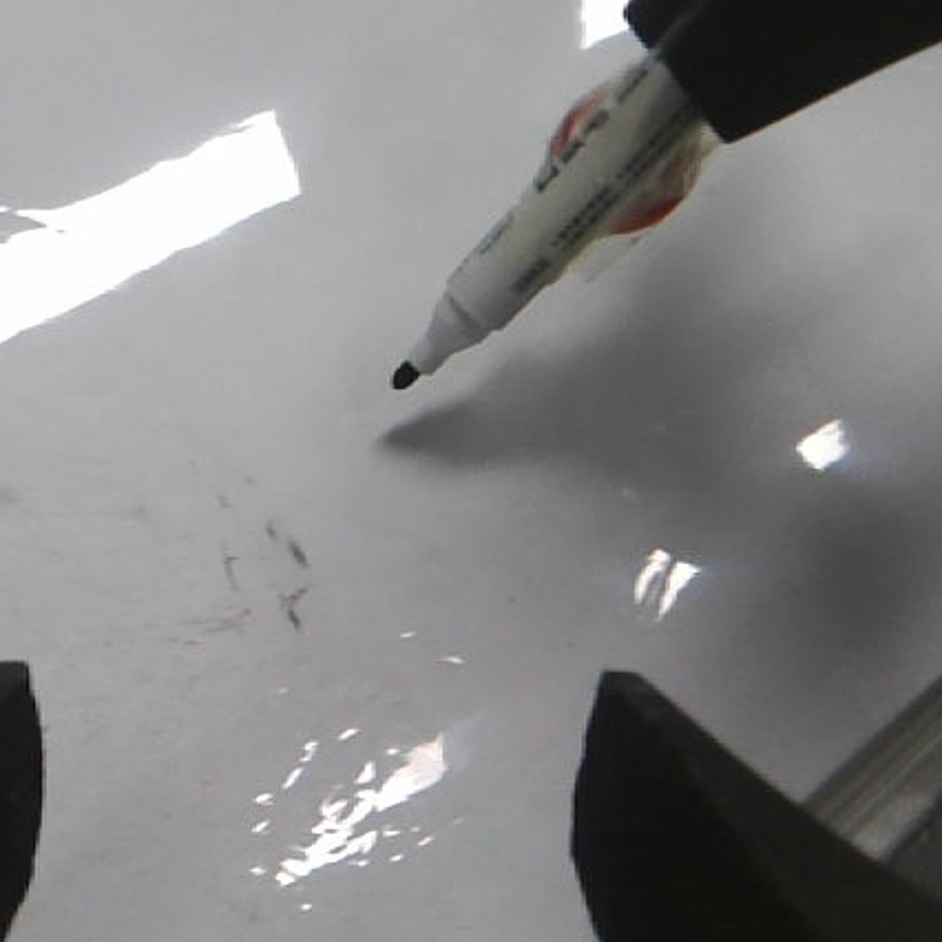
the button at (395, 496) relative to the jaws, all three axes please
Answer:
button not found
Aligning with the marker at (542, 226). Lateral correction? Vertical correction?
Answer:
2 inches right, 1 inch up
